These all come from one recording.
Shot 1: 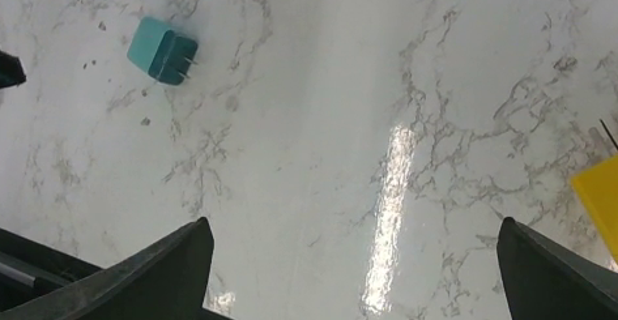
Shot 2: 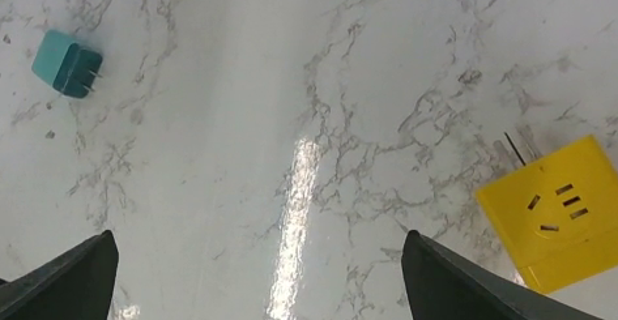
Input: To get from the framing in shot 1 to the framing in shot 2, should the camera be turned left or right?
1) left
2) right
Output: 2
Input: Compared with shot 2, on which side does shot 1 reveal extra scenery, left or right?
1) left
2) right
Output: 1
